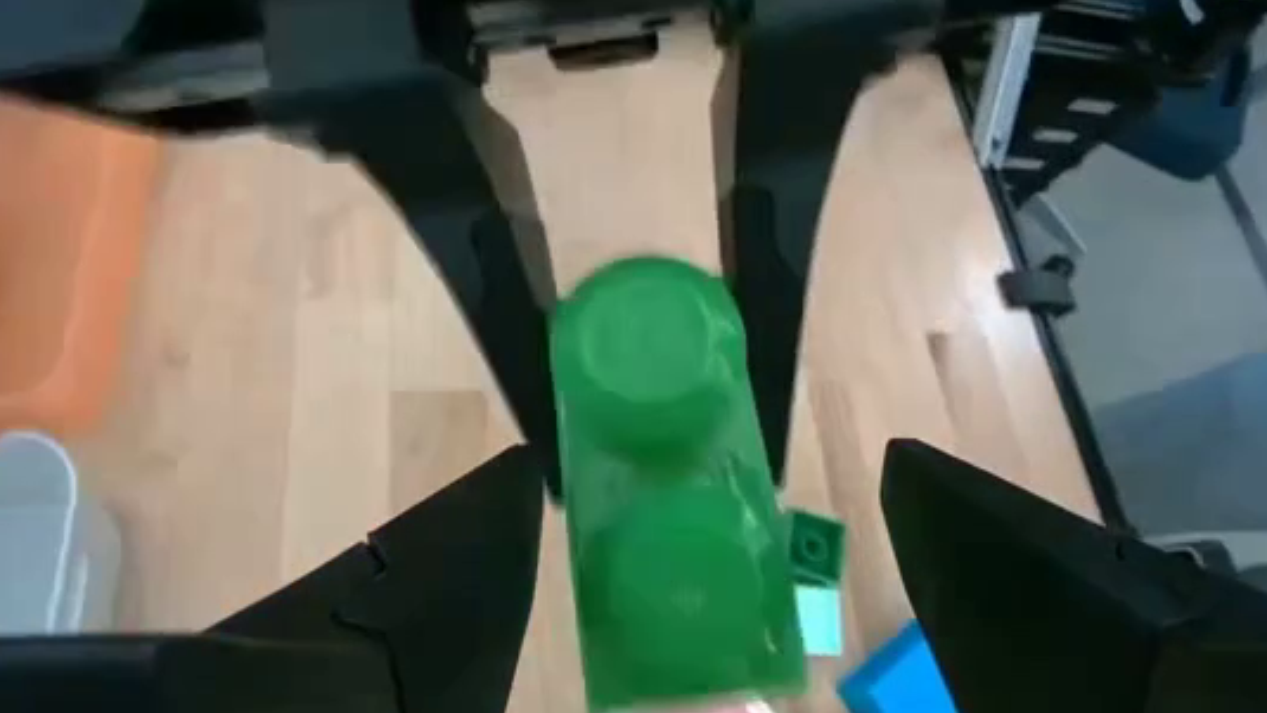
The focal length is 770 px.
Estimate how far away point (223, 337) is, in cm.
37.2
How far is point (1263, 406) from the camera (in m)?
0.998
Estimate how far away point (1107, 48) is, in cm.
65.7
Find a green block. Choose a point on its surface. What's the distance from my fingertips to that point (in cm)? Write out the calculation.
Where the fingertips would meet: at (709, 466), depth ≈ 11.0 cm
Green block: at (676, 522), depth ≈ 9.3 cm
Forward = object depth - fingertip depth = 9.3 - 11.0 = -1.7 cm
Right of the fingertips ≈ -0.6 cm
Down from the fingertips ≈ 0.4 cm
Distance = √(forward² + right² + down²) = √((-1.7)² + (-0.6)² + 0.4²) = 1.8 cm
